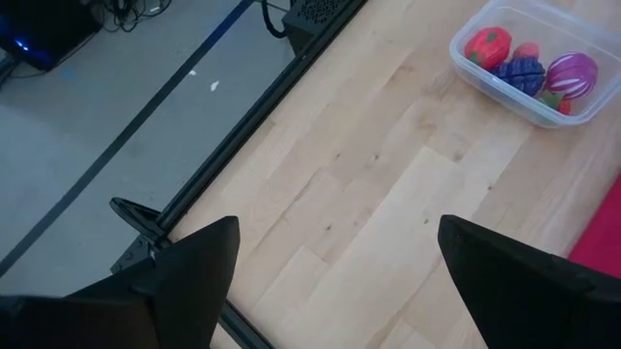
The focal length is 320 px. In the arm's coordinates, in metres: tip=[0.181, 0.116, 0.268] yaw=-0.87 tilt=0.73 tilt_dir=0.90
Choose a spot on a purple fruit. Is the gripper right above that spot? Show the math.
Purple fruit: at (572, 71)
Spot straight below the gripper: (364, 277)
Offset right in the image ~ 0.245 m
Offset up in the image ~ 0.211 m
Image right, in the arm's axes = (cos(yaw), sin(yaw)) = (cos(-0.87), sin(-0.87)) = (0.645, -0.764)
Image up, in the arm's axes = (-sin(yaw), cos(yaw)) = (0.764, 0.645)
Move = offset right * image right + offset up * image up = 0.245 * (0.645, -0.764) + 0.211 * (0.764, 0.645) = (0.319, -0.051) m
New position = tip + move = (0.181, 0.116) + (0.319, -0.051) = (0.500, 0.065) m
Length of the move = sqrt(0.319**2 + (-0.051)**2) = 0.323 m
Lined up (within 0.02 m)? 0.323 >= 0.02, so no
